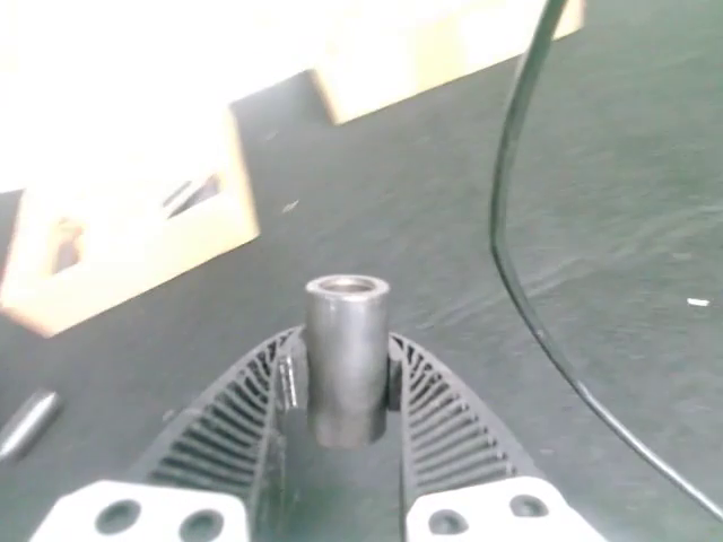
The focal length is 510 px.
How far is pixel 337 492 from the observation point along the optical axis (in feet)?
0.77

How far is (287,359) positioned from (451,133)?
0.932 ft

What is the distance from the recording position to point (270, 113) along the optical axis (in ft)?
1.52

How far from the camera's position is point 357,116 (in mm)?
404

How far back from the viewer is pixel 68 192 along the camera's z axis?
1.454 feet

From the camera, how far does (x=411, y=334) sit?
0.27 metres

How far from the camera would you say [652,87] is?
0.32m

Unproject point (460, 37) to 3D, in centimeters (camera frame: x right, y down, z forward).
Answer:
(7.4, -15.9, 36.4)

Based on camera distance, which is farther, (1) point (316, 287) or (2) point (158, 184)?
(2) point (158, 184)

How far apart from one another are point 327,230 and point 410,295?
0.08m

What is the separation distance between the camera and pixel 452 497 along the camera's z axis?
3.00 inches

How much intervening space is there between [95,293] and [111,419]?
9.1cm

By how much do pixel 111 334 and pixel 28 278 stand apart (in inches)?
2.71

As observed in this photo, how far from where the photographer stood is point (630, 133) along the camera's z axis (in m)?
0.30

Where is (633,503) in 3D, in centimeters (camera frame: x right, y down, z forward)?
(10.6, 9.1, 19.6)

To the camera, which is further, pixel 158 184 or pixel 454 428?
pixel 158 184

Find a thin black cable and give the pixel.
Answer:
[496,226]

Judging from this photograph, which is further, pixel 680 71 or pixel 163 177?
pixel 163 177

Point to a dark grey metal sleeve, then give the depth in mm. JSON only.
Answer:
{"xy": [347, 361], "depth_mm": 111}
